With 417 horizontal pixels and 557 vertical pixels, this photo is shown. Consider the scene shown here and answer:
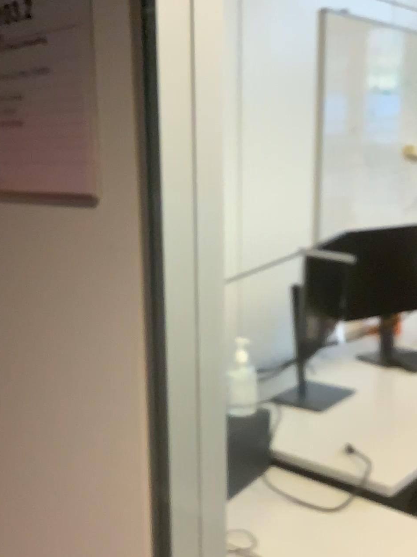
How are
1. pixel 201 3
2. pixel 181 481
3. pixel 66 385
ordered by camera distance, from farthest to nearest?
pixel 66 385 > pixel 181 481 > pixel 201 3

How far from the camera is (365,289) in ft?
7.43

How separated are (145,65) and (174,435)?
35 cm

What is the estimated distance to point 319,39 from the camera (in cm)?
225

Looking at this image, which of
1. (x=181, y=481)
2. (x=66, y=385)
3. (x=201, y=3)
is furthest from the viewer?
(x=66, y=385)

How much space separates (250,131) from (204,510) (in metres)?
1.85

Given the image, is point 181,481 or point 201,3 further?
point 181,481

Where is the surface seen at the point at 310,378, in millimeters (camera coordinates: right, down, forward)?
(355, 352, 2490)

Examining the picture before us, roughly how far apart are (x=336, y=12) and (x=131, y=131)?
174cm

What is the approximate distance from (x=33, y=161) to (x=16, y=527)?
47 centimetres

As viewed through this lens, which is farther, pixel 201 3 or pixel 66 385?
pixel 66 385

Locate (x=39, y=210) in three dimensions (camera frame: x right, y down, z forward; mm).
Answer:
(-182, -73, 775)

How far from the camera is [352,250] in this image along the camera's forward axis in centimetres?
229

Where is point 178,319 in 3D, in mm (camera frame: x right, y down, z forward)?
(-29, 40, 692)

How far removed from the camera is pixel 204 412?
2.36 ft

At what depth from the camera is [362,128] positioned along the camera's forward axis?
2.15m

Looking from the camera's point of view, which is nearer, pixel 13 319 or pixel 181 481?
pixel 181 481

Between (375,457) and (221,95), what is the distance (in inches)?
53.6

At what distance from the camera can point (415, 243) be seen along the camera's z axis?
2115 mm

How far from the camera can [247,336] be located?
2455 mm

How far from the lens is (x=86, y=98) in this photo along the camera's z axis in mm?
688

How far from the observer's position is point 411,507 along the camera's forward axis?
200 centimetres

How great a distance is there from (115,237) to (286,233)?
182 centimetres
